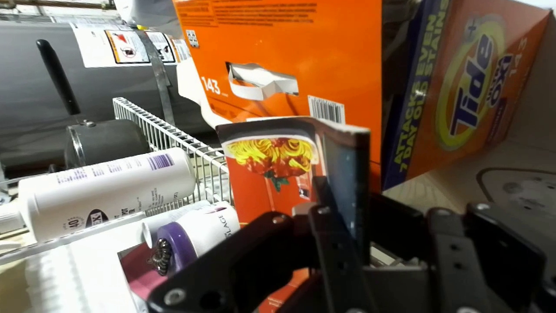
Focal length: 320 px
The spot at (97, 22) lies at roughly 1075 millimeters from the camera.
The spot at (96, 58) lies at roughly 1032 millimeters from the camera.
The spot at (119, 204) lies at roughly 401 millimeters from the camera.
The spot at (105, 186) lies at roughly 391 millimeters from the camera.
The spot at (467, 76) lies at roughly 280 millimeters from the camera.
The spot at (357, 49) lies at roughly 204 millimeters from the camera.
